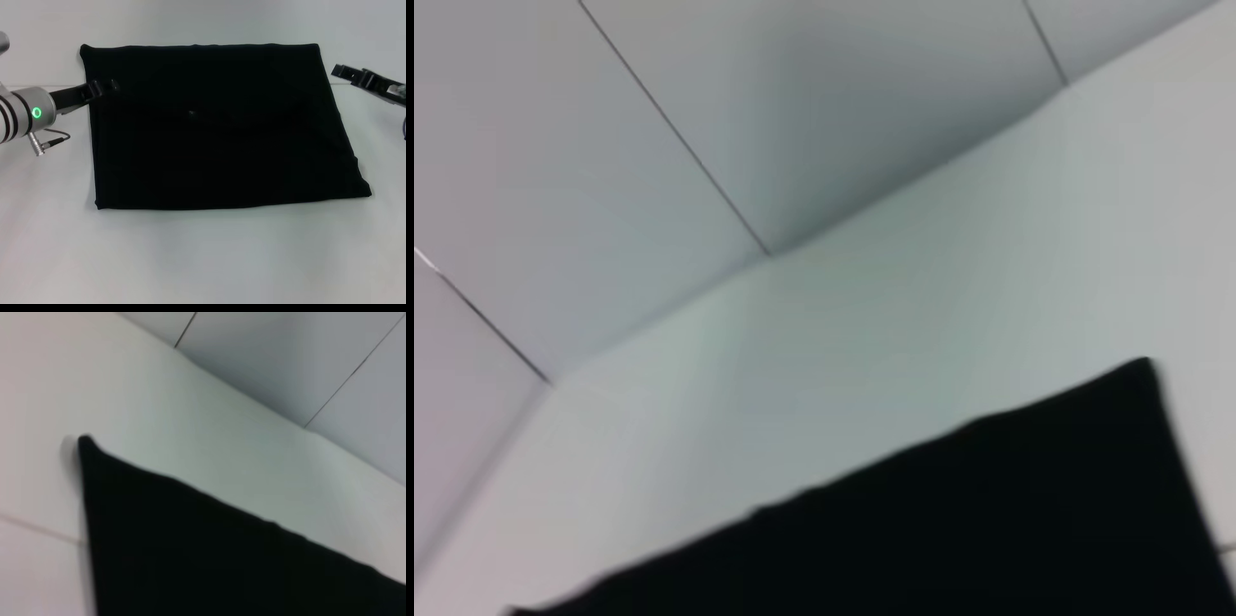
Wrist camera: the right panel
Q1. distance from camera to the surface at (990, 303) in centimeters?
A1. 56.1

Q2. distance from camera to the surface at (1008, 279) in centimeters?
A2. 57.2

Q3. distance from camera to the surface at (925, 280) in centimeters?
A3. 65.0

